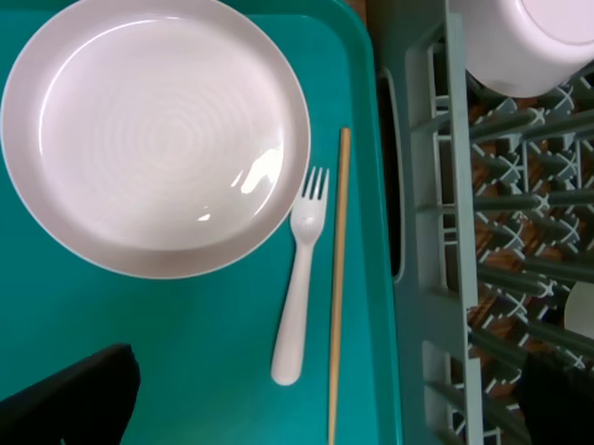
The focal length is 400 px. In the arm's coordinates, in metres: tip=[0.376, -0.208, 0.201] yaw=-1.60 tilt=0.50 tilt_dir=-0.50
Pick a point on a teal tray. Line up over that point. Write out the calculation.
Teal tray: pixel (34, 308)
Where the gripper would land: (260, 266)
Error right in the image ~ -0.146 m
Error up in the image ~ -0.025 m
Image right, in the arm's axes = (cos(yaw), sin(yaw)) = (cos(-1.60), sin(-1.60)) = (-0.029, -1.000)
Image up, in the arm's axes = (-sin(yaw), cos(yaw)) = (1.000, -0.029)
Move = error right * image right + error up * image up = -0.146 * (-0.029, -1.000) + (-0.025) * (1.000, -0.029) = (-0.021, 0.147) m
New position = tip + move = (0.376, -0.208) + (-0.021, 0.147) = (0.355, -0.061) m
Length of the move = sqrt((-0.021)**2 + 0.147**2) = 0.148 m
Lined up before the move (within 0.02 m)? 0.148 >= 0.02, so no
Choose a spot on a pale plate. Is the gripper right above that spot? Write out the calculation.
Pale plate: pixel (154, 122)
Where the gripper would land: (260, 266)
Error right in the image ~ -0.073 m
Error up in the image ~ 0.099 m
Image right, in the arm's axes = (cos(yaw), sin(yaw)) = (cos(-1.60), sin(-1.60)) = (-0.029, -1.000)
Image up, in the arm's axes = (-sin(yaw), cos(yaw)) = (1.000, -0.029)
Move = error right * image right + error up * image up = -0.073 * (-0.029, -1.000) + 0.099 * (1.000, -0.029) = (0.101, 0.070) m
New position = tip + move = (0.376, -0.208) + (0.101, 0.070) = (0.477, -0.138) m
Length of the move = sqrt(0.101**2 + 0.070**2) = 0.123 m
Lined up (within 0.02 m)? 0.123 >= 0.02, so no
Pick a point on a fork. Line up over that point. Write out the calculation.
Fork: pixel (308, 214)
Where the gripper would land: (260, 266)
Error right in the image ~ 0.033 m
Error up in the image ~ 0.038 m
Image right, in the arm's axes = (cos(yaw), sin(yaw)) = (cos(-1.60), sin(-1.60)) = (-0.029, -1.000)
Image up, in the arm's axes = (-sin(yaw), cos(yaw)) = (1.000, -0.029)
Move = error right * image right + error up * image up = 0.033 * (-0.029, -1.000) + 0.038 * (1.000, -0.029) = (0.037, -0.034) m
New position = tip + move = (0.376, -0.208) + (0.037, -0.034) = (0.413, -0.242) m
Length of the move = sqrt(0.037**2 + (-0.034)**2) = 0.050 m
Lined up before the move (within 0.02 m)? 0.050 >= 0.02, so no
